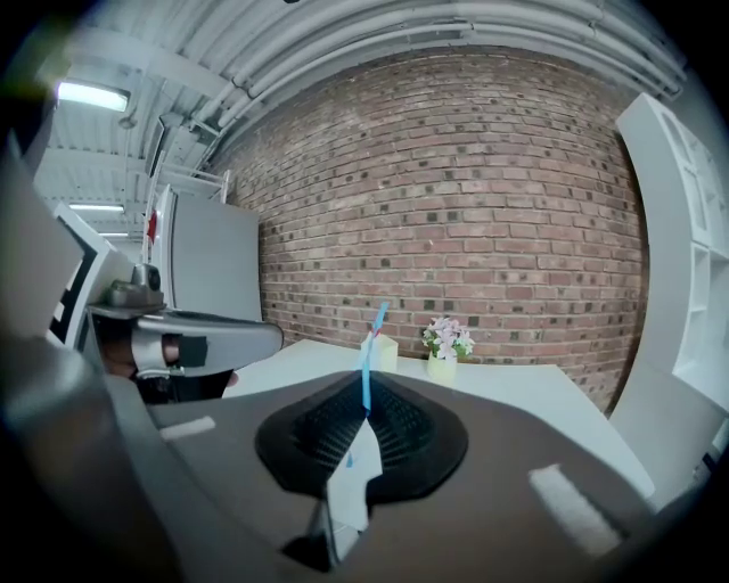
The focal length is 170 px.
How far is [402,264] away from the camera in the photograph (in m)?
0.672

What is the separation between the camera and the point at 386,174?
652 mm

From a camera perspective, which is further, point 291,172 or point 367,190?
point 291,172

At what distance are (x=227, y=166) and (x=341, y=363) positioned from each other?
196.0cm

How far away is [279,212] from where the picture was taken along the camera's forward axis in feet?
2.947

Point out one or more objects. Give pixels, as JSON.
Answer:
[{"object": "packet", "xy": [367, 363]}]

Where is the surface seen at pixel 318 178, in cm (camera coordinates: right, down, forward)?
(-25.3, -56.5, 77.9)

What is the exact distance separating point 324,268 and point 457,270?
58.5 cm

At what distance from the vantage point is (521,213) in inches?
18.89

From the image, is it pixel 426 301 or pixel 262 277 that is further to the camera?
pixel 262 277

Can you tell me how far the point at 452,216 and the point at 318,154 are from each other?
2.484ft

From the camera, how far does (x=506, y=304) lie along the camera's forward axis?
53.7cm

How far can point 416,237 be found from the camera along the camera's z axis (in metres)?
0.641

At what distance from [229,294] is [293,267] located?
1.210 ft

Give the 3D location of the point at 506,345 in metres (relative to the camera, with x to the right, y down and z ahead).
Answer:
(0.537, 0.223, 0.545)

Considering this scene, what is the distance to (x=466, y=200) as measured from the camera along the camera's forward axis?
55.4 centimetres

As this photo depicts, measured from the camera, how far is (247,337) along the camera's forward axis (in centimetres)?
9.9

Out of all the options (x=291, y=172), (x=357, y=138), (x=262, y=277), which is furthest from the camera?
(x=262, y=277)
